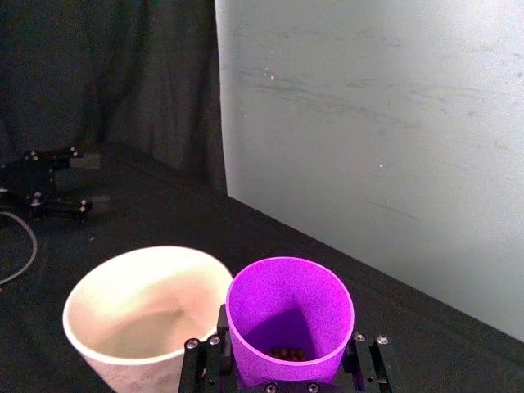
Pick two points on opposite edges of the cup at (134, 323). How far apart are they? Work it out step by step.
Actual size ~ 12.7 cm
Edge pixels: (101, 376), (183, 248)
Size in pixels = sqrt((183 - 101)**2 + (376 - 248)**2) = 152 px
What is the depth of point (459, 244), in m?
0.638
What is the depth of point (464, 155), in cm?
58.6
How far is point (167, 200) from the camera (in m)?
0.577
